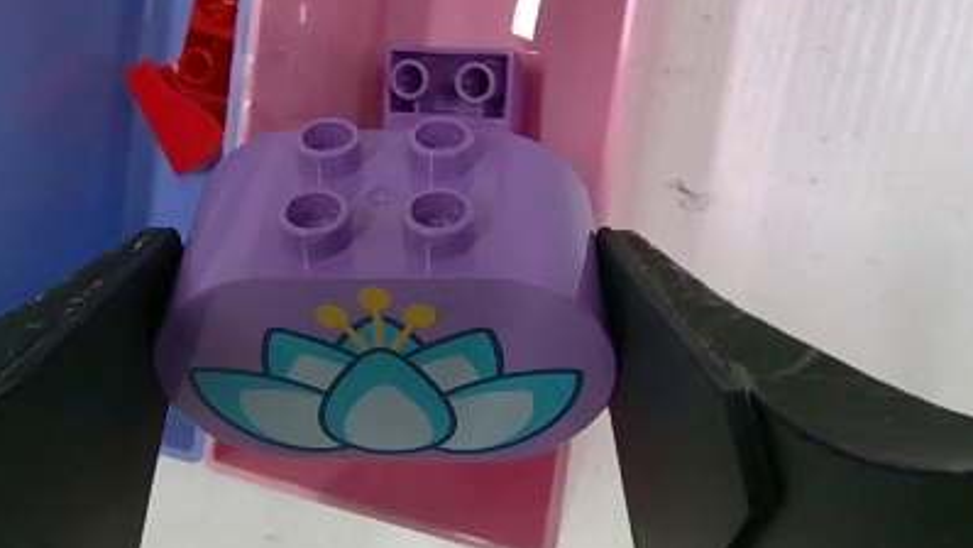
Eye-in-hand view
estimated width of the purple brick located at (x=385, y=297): 55 millimetres
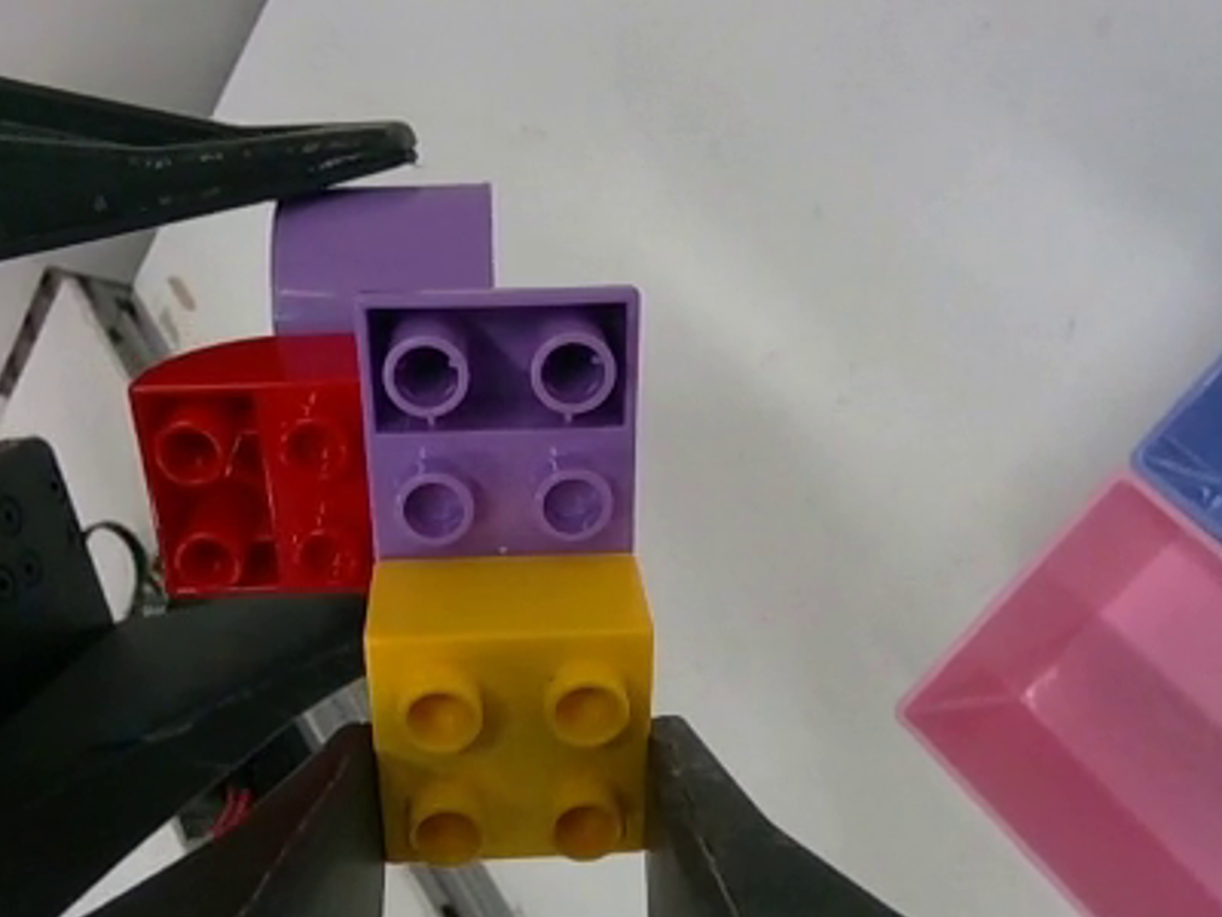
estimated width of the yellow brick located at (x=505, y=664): 31 millimetres
